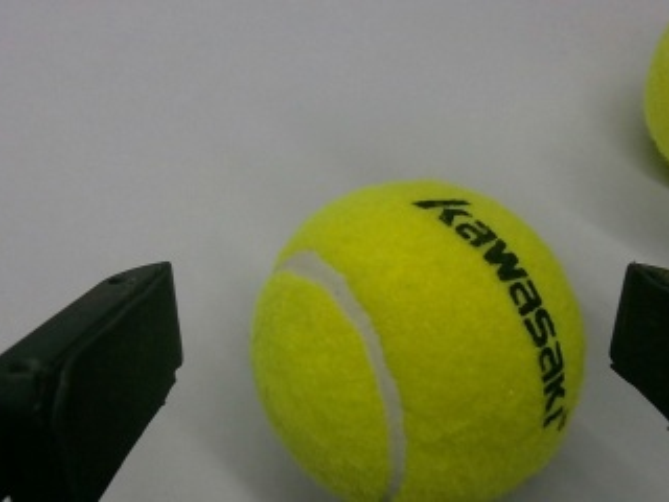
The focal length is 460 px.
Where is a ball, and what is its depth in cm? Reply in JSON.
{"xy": [417, 339], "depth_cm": 6.6}
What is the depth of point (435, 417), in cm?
6.6
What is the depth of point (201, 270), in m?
0.142
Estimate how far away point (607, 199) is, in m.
0.144
